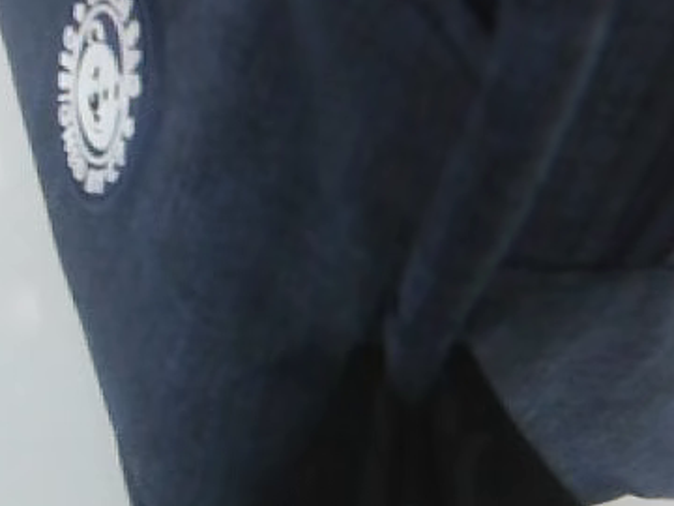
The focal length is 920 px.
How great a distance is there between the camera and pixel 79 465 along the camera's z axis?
252 millimetres

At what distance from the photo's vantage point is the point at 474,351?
0.404 feet

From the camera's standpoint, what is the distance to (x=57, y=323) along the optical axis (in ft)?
0.877

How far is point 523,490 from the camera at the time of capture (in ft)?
0.278

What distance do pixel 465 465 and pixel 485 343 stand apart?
0.036 meters

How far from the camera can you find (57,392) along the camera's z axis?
260 mm

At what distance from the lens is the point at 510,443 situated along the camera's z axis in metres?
0.093

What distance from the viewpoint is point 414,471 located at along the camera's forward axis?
0.108m

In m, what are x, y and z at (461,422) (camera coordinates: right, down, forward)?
(0.013, 0.017, 0.096)

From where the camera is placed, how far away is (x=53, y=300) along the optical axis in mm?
270

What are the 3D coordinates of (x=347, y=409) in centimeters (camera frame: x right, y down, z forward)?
(0.1, 1.6, 9.9)

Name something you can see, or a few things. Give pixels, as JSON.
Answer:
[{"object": "white round logo", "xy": [103, 85]}]
